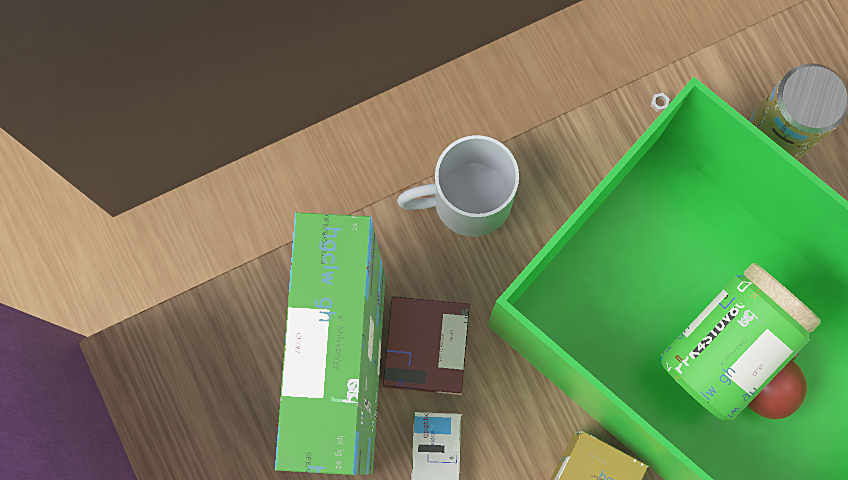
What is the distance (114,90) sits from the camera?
1.422 meters

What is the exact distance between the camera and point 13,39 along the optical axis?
1.197m

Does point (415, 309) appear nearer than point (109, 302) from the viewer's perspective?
Yes

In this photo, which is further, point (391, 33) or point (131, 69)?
point (391, 33)

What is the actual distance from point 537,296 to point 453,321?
0.090m

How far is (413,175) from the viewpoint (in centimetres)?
187.1

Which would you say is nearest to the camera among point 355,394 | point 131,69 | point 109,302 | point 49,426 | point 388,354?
point 355,394

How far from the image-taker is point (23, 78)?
128.6cm

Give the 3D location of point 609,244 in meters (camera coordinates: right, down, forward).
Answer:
(0.182, 0.004, 1.182)

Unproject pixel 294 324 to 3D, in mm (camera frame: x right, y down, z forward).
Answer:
(-94, 62, 881)

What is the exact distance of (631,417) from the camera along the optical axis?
3.232 feet

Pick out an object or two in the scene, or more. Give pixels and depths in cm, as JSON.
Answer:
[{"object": "mug", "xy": [470, 186], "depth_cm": 119.3}]

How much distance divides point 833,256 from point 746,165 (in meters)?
0.123

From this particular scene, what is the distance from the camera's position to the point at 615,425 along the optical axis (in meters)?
1.086

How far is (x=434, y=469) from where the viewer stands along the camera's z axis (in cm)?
111.0

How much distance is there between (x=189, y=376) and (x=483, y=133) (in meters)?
0.842

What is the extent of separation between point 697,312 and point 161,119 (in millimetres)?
765

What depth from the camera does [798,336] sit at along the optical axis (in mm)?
1040
